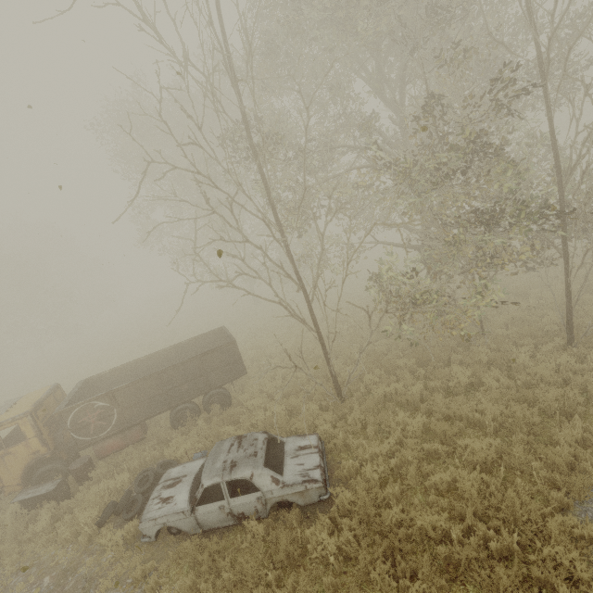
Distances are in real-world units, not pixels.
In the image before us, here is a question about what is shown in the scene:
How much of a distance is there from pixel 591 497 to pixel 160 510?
8288 millimetres

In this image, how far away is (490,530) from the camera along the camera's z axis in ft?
15.8

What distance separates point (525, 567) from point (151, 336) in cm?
2654

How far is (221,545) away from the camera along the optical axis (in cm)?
582

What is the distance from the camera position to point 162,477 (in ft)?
25.2

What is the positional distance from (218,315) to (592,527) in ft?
86.0

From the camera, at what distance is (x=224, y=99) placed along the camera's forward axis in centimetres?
1864

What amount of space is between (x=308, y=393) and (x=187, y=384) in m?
5.45

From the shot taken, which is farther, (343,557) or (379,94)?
(379,94)

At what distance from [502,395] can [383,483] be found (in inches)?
155

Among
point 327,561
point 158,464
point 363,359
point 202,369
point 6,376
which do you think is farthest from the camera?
point 6,376

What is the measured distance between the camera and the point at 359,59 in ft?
39.4

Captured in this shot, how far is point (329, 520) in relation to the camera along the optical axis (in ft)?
19.0

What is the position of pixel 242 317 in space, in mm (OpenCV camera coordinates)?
(-4202, 1616, 22984)

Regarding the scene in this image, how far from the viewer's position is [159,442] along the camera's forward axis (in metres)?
10.7

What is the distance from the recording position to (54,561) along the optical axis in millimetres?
7078

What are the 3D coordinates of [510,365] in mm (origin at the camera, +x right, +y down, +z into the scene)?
(6663, 2154, 9250)

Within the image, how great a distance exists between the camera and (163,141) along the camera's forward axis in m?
19.8

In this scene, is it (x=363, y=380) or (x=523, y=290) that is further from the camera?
(x=523, y=290)

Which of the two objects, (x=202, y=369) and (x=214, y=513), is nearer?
(x=214, y=513)

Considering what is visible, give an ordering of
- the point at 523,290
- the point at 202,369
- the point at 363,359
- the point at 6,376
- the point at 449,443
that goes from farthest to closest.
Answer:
the point at 6,376 → the point at 523,290 → the point at 363,359 → the point at 202,369 → the point at 449,443
